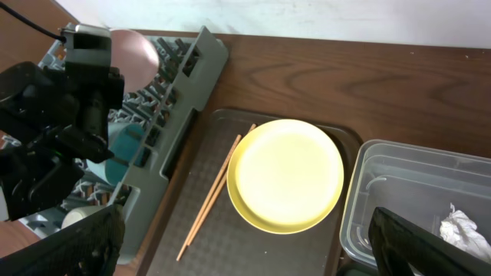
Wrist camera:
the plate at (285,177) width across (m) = 0.185
